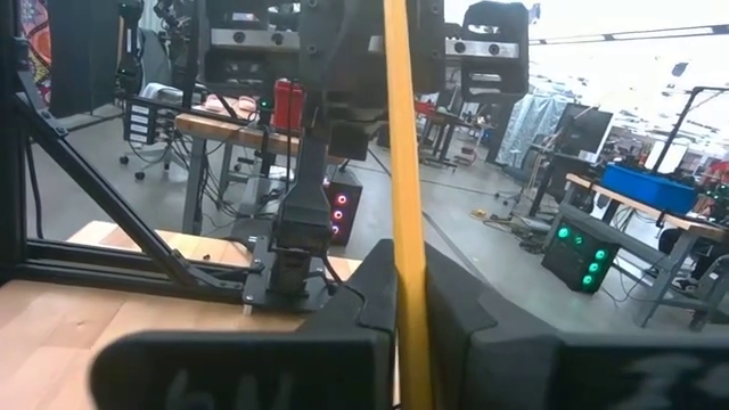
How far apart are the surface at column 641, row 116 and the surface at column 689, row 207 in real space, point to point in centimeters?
Somewhere around 198 centimetres.

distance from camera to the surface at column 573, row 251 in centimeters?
Somewhere near 323 centimetres.

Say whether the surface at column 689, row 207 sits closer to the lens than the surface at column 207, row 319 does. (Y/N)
N

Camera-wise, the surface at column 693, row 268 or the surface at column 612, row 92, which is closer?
It looks like the surface at column 693, row 268 is nearer.

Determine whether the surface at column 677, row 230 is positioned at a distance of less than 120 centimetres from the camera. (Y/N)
N

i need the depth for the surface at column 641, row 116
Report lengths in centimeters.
About 427 centimetres from the camera.

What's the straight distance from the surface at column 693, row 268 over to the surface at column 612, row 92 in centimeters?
approx 236 centimetres

